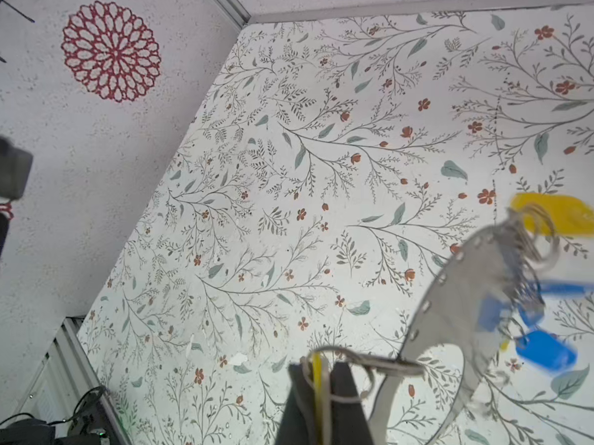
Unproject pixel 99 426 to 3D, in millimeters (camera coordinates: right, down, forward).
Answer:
(-297, 289, 564)

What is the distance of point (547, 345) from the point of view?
0.880ft

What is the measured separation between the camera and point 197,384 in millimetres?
486

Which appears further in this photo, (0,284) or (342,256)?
(0,284)

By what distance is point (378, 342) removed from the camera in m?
0.354

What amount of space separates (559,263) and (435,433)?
17.7 cm

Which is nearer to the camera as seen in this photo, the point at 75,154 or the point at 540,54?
the point at 540,54

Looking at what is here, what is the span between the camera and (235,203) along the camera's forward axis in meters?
0.558

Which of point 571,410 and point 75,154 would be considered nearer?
point 571,410

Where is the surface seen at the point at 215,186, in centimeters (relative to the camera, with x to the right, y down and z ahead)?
(-14.2, -6.2, 60.4)

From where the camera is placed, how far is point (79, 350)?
68.4cm

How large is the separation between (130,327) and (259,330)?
0.955 ft

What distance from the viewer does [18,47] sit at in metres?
0.565

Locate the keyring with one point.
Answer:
[548,352]

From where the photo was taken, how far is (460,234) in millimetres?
333

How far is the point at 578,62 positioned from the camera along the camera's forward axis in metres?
0.309

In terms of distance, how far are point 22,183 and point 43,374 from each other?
0.786m

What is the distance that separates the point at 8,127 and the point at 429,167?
68.2 cm

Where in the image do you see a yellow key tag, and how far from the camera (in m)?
[318,381], 0.086 m
